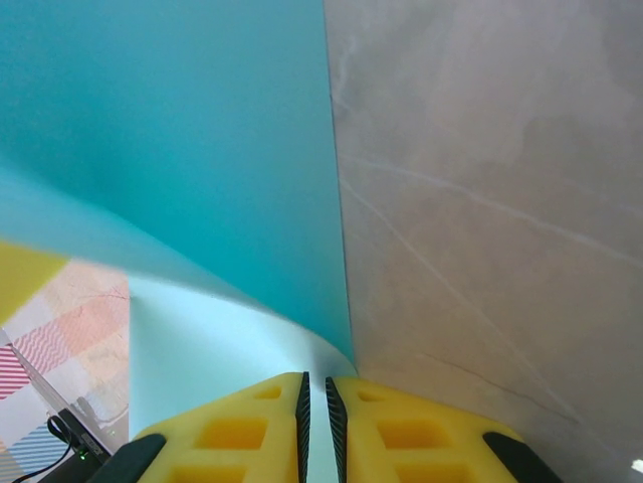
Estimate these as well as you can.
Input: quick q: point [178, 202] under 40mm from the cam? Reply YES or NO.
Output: NO
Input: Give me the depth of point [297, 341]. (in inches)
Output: That's 3.6in.
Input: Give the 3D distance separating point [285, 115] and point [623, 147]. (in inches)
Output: It comes to 1.7in.
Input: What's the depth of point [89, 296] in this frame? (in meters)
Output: The camera is 0.193m from point [89, 296].
